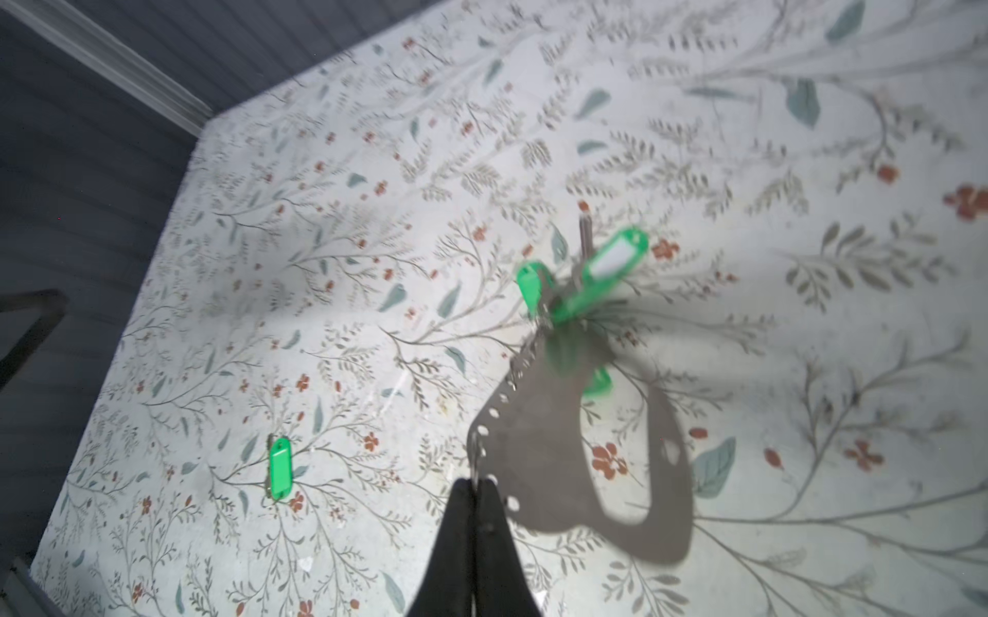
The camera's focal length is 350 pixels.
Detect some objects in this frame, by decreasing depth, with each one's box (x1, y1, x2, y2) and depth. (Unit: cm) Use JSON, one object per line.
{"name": "green plastic object", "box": [269, 437, 293, 501], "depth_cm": 31.0}
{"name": "green plastic object", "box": [516, 261, 555, 318], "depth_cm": 25.7}
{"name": "green plastic object", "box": [551, 227, 648, 324], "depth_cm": 23.0}
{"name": "green plastic object", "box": [583, 367, 613, 397], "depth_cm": 21.4}

